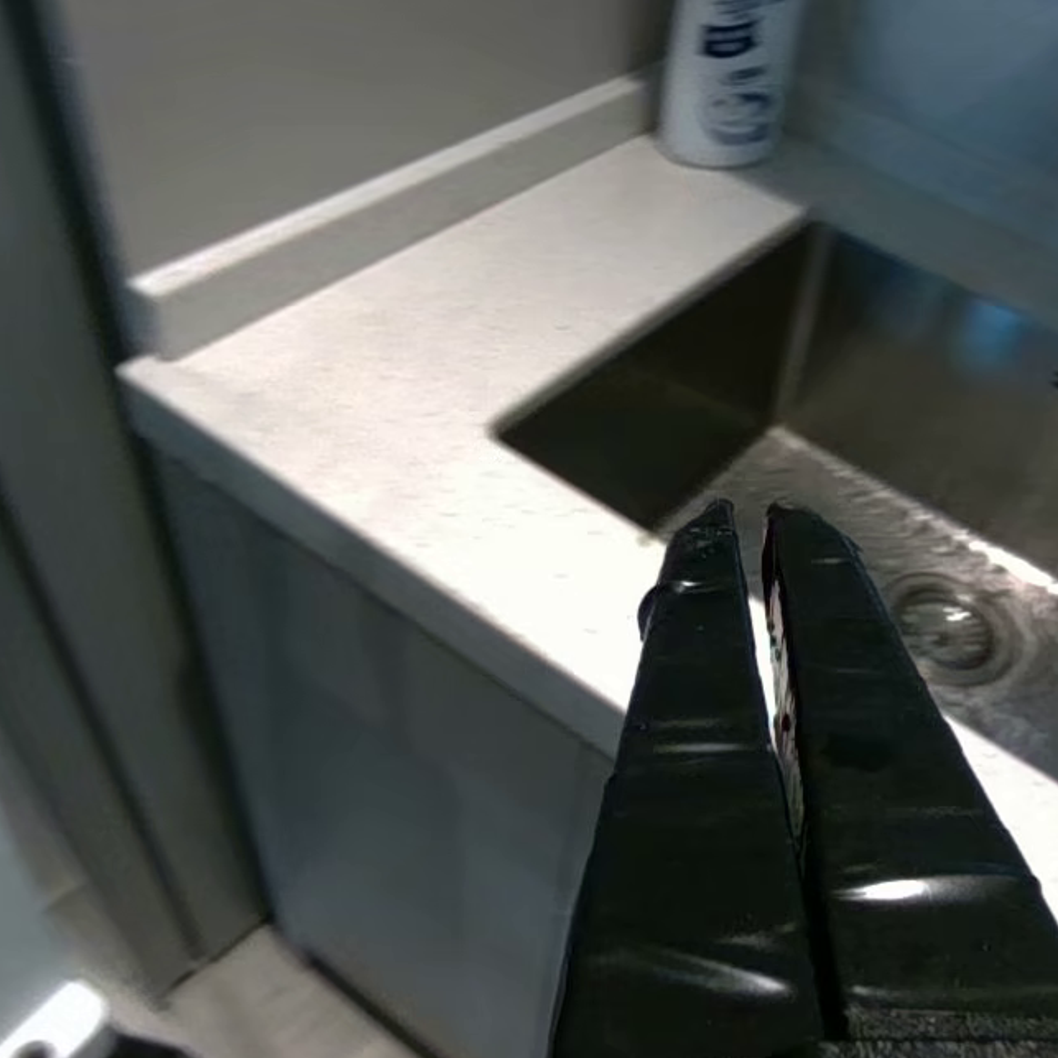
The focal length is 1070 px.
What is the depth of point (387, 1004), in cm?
109.1
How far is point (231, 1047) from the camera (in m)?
1.151
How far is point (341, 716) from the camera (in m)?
0.705
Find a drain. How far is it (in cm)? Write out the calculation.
Pixel: (953, 634)
Edge pixels: (925, 576), (983, 681)
Size in the image = sqrt((983 - 925)^2 + (681 - 576)^2) = 120 px
Physical size: about 10.0 cm
Distance = focal length * physical size / size in the image = 1070 * 10.0 / 120 = 89.2 cm
